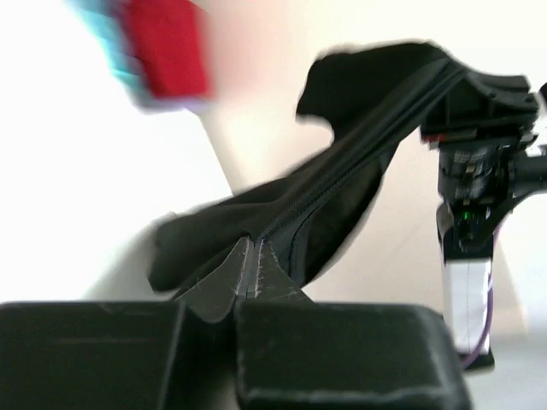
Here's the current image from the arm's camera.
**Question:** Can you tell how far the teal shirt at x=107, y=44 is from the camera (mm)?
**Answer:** I'd say 630 mm.

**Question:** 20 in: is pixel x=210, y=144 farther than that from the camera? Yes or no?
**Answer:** yes

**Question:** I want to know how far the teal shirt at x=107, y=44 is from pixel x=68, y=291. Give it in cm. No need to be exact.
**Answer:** Approximately 46 cm.

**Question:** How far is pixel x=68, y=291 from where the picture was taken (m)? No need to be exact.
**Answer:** Its depth is about 0.44 m.

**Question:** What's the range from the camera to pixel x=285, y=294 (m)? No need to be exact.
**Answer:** That's 0.08 m.

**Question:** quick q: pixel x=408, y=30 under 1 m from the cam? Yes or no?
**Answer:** yes

